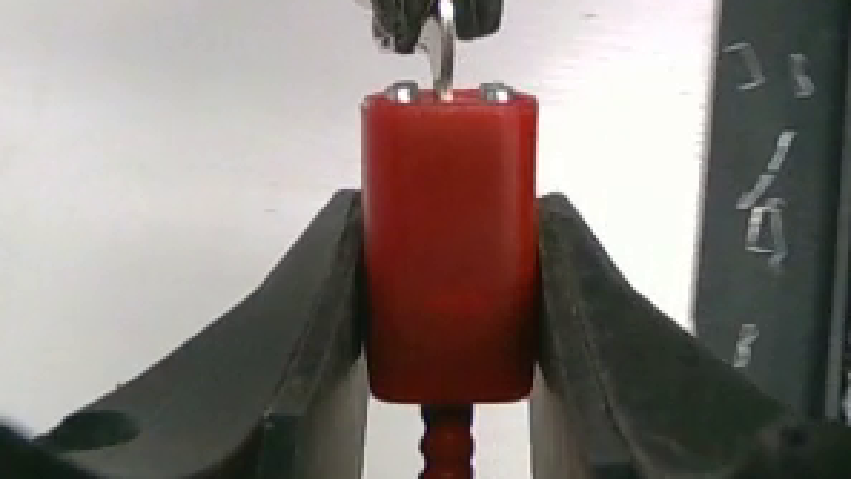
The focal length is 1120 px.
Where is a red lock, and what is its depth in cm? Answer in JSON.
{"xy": [448, 159], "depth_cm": 11.0}
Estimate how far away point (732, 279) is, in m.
0.320
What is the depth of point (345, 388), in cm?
10.8
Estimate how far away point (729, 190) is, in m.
0.324
